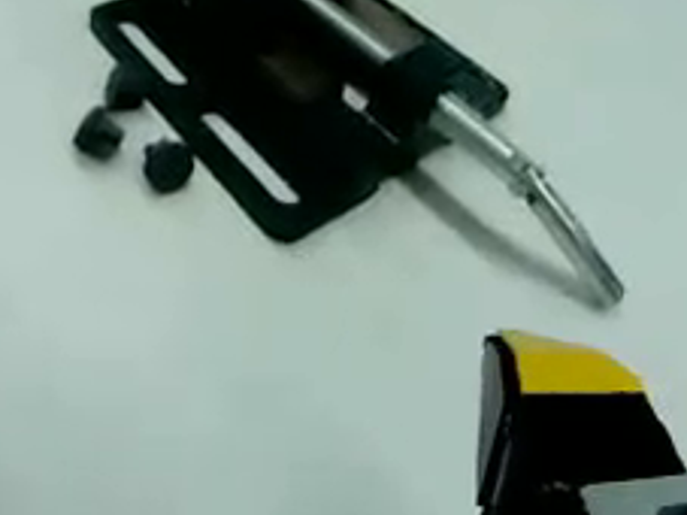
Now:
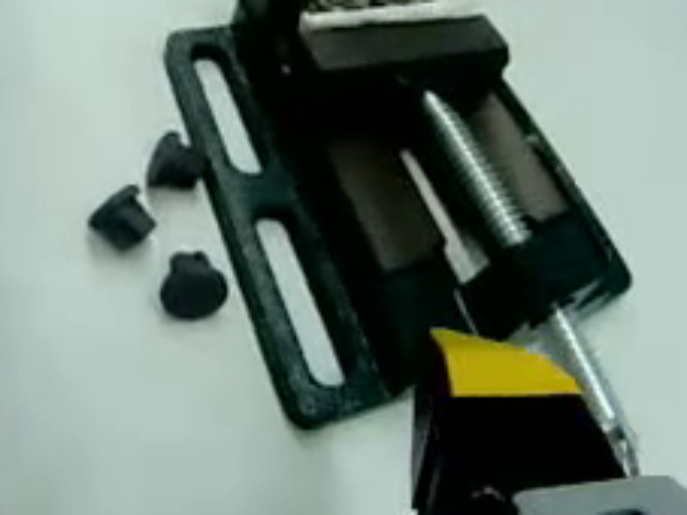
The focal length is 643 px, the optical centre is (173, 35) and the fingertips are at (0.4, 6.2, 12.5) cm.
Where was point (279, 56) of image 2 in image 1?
out of view
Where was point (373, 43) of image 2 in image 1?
out of view
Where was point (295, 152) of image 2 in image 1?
[210, 59]
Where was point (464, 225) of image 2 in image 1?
[353, 69]
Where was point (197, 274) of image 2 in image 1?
[168, 151]
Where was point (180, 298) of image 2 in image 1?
[159, 172]
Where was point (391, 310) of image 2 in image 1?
[318, 135]
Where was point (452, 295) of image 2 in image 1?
[361, 117]
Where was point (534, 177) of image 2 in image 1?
[402, 30]
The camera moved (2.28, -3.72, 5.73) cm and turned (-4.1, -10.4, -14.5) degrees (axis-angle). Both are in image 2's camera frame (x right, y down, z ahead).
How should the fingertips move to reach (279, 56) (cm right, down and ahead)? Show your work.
Match in image 1: out of view, so can't triangulate
Estimated depth ≈ 21.3 cm
Right of the camera = (x − centre x) × depth / focal length = (279 − 173) × 21.3 / 643 = 3.5 cm
Down from the camera = (y − centre y) × depth / focal length = (56 − 35) × 21.3 / 643 = 0.7 cm
Offset = (right, down, depth) − fingertips = (3.5, 0.7, 21.3) − (0.4, 6.2, 12.5) = (3.1, -5.5, 8.8) cm
Would closing now pinch that exact spot? no
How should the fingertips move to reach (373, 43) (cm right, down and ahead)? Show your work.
Match in image 1: out of view, so can't triangulate
Estimated depth ≈ 19.4 cm
Right of the camera ≈ 6.3 cm
Down from the camera ≈ 0.3 cm
Offset = (right, down, depth) − fingertips = (6.3, 0.3, 19.4) − (0.4, 6.2, 12.5) = (5.9, -5.9, 6.9) cm
Would closing now pinch that exact spot? no
